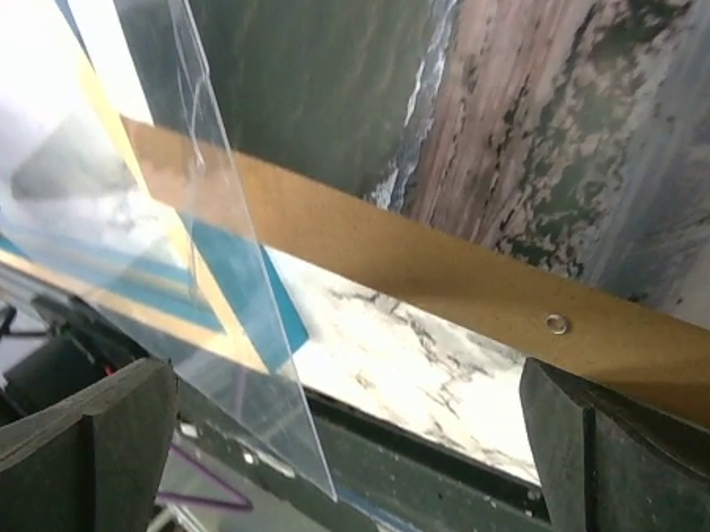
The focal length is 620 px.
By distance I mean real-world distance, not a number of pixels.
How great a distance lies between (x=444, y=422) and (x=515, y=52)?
0.444 ft

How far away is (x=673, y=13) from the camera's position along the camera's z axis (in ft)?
0.24

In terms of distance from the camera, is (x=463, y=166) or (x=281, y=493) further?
(x=281, y=493)

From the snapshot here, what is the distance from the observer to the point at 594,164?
0.09 m

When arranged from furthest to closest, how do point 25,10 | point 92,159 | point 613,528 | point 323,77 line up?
point 92,159 → point 25,10 → point 323,77 → point 613,528

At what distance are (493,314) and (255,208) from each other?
0.213 ft

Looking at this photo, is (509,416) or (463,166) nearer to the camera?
(463,166)

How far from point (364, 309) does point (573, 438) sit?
8.6 cm

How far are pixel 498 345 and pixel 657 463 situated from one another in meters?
0.07

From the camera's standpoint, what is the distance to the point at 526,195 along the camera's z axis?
0.333 feet

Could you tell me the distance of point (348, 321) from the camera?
198 millimetres

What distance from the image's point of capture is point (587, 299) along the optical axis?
0.345 ft

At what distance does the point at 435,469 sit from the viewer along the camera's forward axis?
0.762 feet

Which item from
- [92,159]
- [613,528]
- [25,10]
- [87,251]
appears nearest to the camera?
[613,528]

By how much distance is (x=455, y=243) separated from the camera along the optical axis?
0.386 feet

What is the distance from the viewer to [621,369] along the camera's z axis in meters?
0.11

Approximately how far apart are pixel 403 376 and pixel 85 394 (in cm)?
10.3

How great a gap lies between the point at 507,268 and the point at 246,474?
354mm

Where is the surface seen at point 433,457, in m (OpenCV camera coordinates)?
(0.030, 0.072, 0.228)

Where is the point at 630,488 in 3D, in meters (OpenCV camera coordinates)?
(0.040, 0.033, 0.088)

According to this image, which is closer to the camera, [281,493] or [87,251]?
[87,251]

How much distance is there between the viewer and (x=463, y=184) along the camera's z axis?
10.9 cm

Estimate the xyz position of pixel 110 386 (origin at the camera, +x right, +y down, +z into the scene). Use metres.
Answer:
(-0.048, 0.024, 0.123)
